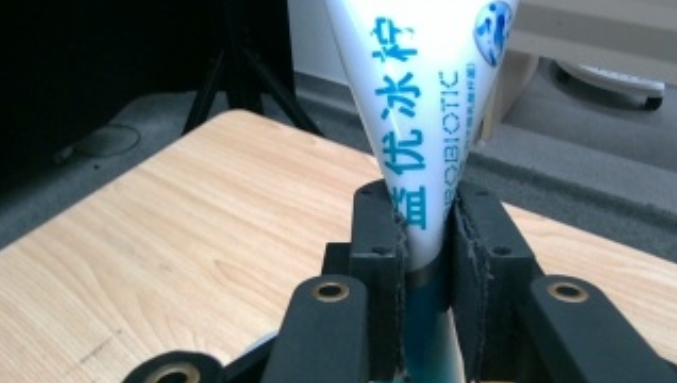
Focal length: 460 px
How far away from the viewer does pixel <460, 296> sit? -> roughly 87 mm
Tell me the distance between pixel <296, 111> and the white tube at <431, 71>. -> roughly 1347 mm
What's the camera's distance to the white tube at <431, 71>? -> roughly 79 mm
